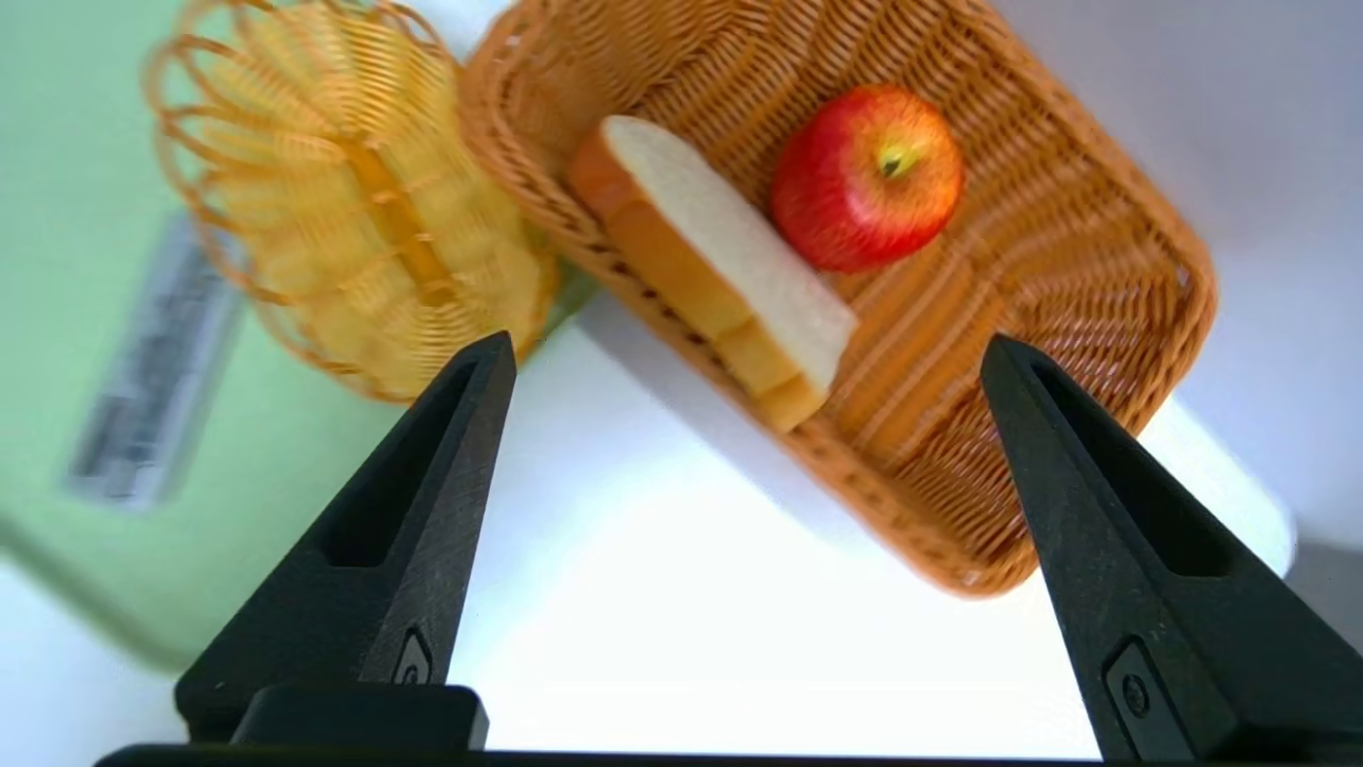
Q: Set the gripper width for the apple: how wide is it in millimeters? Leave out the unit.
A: 81
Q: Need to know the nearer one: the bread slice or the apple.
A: bread slice
